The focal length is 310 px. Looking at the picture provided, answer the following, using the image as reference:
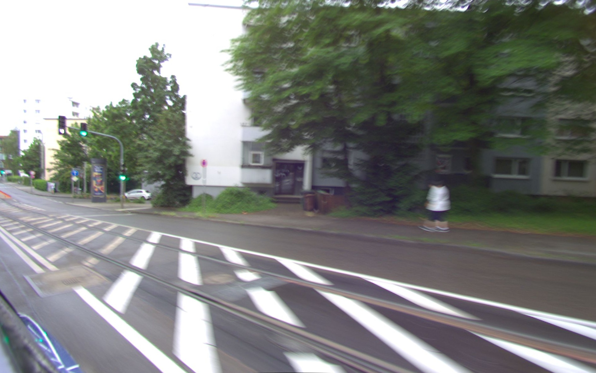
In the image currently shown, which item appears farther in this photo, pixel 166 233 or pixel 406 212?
pixel 406 212

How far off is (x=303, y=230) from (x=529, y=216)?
741 cm

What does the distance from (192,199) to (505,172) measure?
22.2 meters

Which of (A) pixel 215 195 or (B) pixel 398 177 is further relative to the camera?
(A) pixel 215 195

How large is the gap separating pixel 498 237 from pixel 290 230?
6.20 meters

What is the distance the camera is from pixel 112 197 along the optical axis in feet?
145

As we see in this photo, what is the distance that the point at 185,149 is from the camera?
67.7 ft

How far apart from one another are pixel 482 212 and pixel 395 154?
13.1 feet

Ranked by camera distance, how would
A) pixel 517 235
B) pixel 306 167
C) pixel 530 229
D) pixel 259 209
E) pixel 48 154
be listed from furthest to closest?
pixel 48 154
pixel 306 167
pixel 259 209
pixel 530 229
pixel 517 235

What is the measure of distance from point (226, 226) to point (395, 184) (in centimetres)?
695

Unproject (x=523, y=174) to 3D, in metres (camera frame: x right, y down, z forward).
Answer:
(15.94, -0.76, 21.45)

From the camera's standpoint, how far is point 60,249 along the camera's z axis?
7.67 metres

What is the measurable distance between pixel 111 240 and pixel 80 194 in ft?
140

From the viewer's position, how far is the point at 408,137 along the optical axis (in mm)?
13215

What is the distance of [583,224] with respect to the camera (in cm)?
880

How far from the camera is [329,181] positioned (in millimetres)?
21451

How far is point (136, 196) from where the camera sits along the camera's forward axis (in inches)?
1716

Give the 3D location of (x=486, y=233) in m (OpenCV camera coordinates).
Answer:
(5.39, 1.32, 8.65)

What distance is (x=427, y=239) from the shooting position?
8182 millimetres

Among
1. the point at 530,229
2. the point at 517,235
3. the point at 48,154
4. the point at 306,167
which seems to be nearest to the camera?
the point at 517,235

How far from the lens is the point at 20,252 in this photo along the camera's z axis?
732cm

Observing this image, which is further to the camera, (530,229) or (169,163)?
(169,163)

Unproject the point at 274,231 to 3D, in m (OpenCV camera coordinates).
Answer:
(-0.67, 1.55, 10.85)
